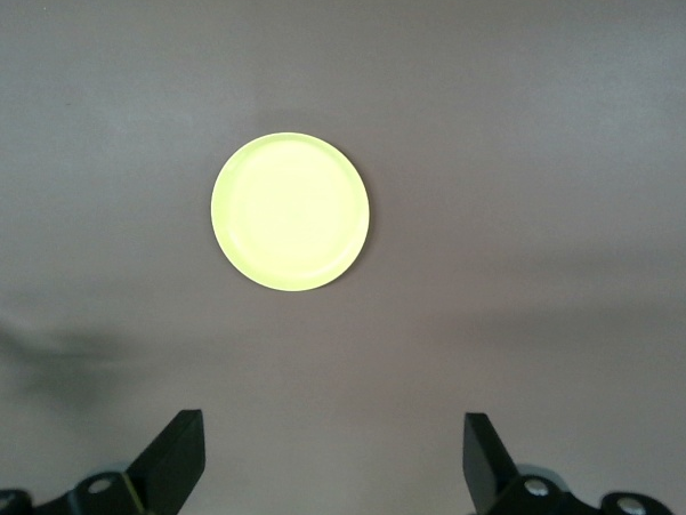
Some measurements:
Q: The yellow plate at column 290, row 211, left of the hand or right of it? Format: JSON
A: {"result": "left"}
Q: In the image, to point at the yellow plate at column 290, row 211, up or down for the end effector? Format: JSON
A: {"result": "up"}
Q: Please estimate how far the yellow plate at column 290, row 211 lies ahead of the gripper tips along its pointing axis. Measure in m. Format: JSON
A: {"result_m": 0.373}
